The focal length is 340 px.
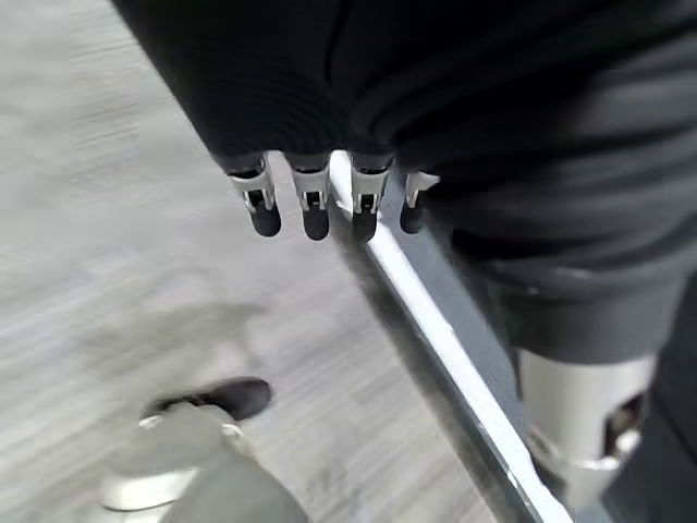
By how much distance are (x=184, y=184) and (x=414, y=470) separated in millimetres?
647

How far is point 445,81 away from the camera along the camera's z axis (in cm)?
4.8

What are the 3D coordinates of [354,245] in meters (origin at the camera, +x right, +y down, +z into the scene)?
(-0.003, -0.072, 0.674)

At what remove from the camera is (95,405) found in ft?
1.576

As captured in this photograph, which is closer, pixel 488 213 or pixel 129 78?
pixel 488 213

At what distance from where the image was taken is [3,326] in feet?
1.523

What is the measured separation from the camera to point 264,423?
1.787 ft

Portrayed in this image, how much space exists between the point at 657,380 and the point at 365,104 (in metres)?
0.711

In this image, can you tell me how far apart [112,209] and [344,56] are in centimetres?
63.0

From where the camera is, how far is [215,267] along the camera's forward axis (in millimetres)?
576

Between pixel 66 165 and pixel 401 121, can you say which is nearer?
pixel 401 121

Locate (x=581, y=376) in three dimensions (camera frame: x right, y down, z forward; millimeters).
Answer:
(38, 16, 57)

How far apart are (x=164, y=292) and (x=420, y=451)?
0.521m

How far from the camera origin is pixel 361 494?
1.865ft

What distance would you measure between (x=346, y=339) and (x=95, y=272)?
1.351 feet

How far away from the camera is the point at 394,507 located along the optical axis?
1.912 ft

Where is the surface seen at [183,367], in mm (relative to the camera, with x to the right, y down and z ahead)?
(-267, 133, 526)

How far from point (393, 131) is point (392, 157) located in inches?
2.25

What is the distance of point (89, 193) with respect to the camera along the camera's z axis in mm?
538

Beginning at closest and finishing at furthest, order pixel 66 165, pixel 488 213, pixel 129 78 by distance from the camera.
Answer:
pixel 488 213 < pixel 66 165 < pixel 129 78

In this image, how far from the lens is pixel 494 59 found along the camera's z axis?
0.044 metres

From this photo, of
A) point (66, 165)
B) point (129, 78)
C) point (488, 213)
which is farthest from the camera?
point (129, 78)

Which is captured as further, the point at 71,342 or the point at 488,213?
the point at 71,342
